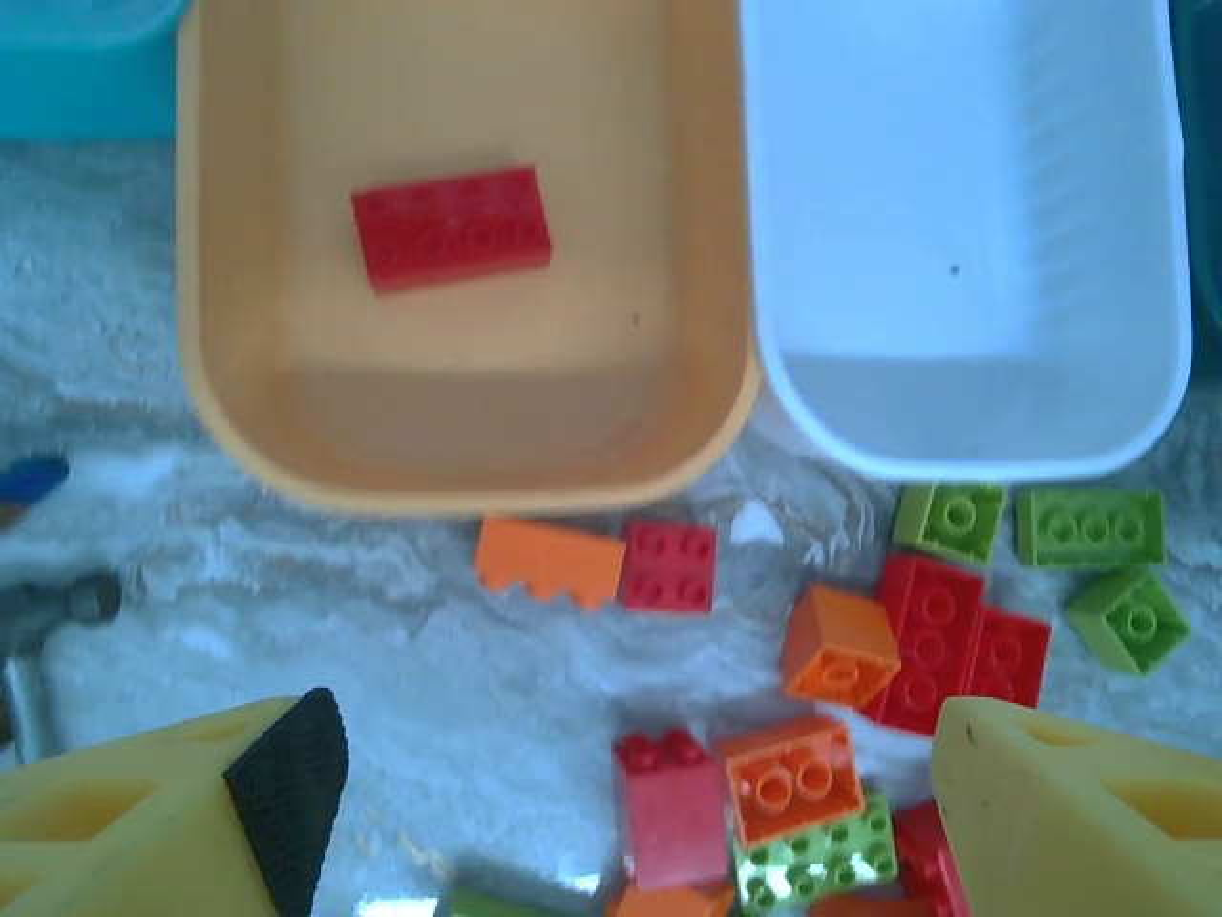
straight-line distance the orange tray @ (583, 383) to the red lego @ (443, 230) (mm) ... 72
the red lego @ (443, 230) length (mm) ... 63
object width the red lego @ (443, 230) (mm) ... 34
